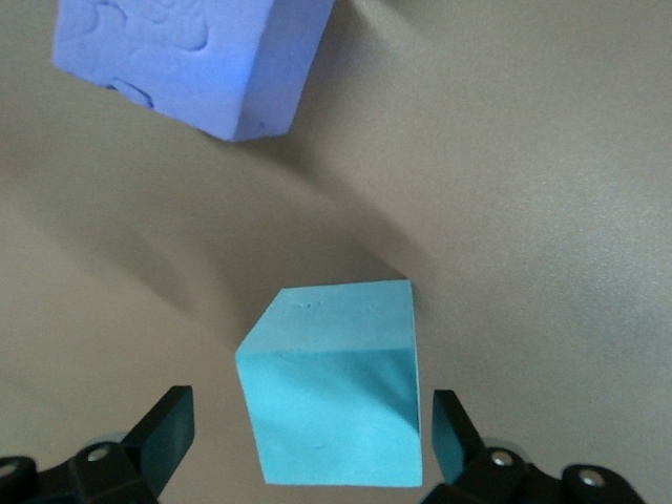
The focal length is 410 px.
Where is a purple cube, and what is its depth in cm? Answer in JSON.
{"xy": [190, 58], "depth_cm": 11.0}
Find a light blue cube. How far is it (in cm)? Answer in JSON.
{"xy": [334, 415], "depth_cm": 14.1}
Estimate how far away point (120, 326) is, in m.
0.217
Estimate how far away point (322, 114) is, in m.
0.167
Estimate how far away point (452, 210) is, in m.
0.171
